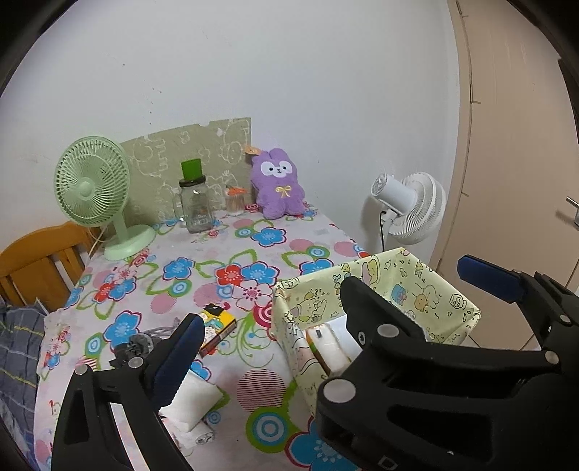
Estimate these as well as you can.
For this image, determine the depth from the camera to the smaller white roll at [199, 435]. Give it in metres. 0.155
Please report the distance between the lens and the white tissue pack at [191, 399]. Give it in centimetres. 18.4
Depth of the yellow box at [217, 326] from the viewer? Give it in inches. 10.8
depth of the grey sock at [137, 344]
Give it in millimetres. 207
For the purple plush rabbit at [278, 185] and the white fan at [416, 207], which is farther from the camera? white fan
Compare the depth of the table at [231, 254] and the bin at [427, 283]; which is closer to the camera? bin
